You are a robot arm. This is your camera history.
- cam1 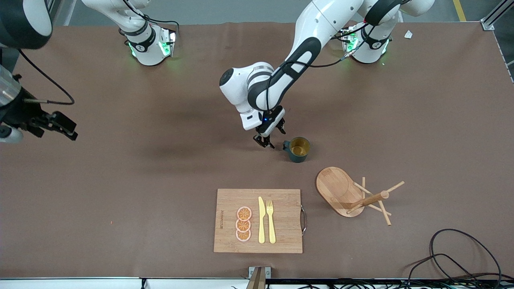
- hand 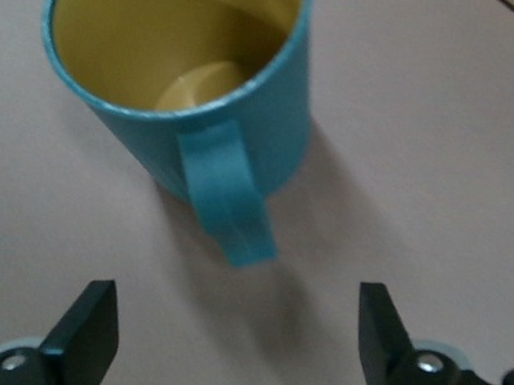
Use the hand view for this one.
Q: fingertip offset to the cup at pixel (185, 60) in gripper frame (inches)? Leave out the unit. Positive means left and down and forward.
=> [1.2, -3.3, 3.6]
